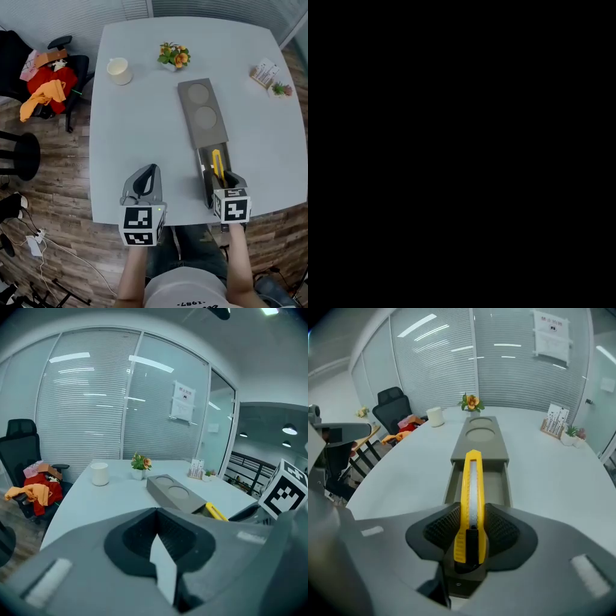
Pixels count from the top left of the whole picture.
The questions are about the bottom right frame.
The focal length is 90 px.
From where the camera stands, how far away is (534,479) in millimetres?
178

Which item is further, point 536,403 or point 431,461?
point 536,403

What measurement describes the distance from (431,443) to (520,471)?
333mm

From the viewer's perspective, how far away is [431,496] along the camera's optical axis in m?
0.202

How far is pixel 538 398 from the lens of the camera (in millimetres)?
556

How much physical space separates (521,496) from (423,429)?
0.549 meters

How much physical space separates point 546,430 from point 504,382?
0.647 metres

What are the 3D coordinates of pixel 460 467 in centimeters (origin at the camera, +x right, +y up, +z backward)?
(-0.4, -1.3, -20.9)

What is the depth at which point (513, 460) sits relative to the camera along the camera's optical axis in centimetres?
23.1

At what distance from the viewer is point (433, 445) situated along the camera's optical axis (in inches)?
13.81

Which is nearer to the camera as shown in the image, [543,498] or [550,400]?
[543,498]

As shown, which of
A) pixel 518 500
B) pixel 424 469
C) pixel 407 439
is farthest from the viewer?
pixel 407 439

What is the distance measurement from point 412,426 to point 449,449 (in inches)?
37.55

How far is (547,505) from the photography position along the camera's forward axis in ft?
0.426

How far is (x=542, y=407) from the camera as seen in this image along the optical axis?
1.942 ft

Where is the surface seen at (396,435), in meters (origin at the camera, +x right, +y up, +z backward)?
(-0.727, 0.288, -0.898)

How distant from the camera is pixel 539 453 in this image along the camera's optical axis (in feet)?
0.751
